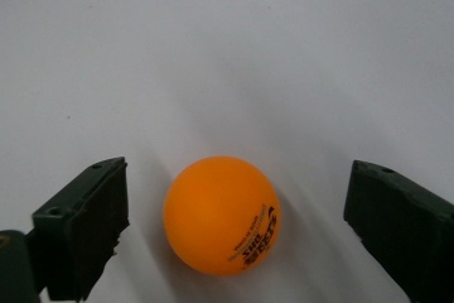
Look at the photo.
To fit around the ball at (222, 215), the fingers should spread 3.7 cm.
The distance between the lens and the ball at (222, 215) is 7.8 cm.
